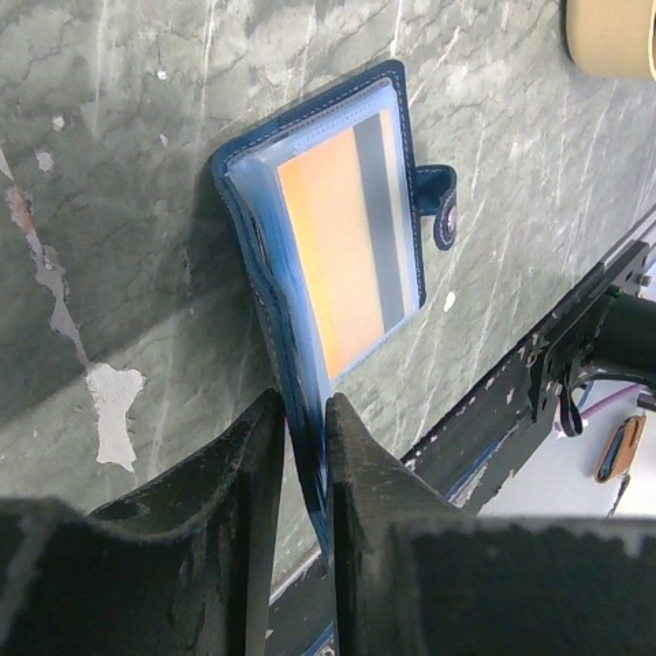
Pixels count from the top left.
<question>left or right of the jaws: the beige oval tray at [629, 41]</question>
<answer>Right.</answer>
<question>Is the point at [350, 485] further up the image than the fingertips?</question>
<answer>No.</answer>
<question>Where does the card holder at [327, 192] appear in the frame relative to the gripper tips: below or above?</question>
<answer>Above.</answer>
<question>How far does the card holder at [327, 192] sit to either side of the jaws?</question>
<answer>0.5 cm right.</answer>
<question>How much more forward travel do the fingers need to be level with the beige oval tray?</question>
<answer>19.3 cm.</answer>
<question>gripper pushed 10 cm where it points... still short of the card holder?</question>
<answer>No.</answer>
